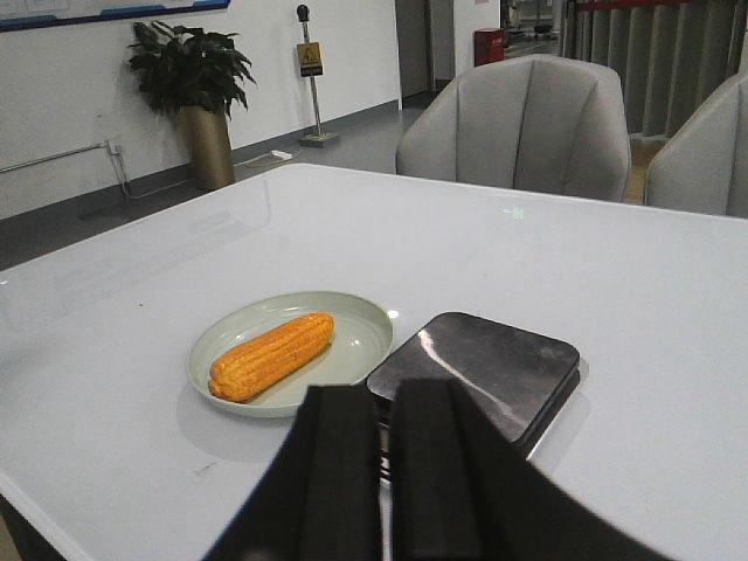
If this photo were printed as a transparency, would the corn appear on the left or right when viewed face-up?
left
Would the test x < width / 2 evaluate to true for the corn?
yes
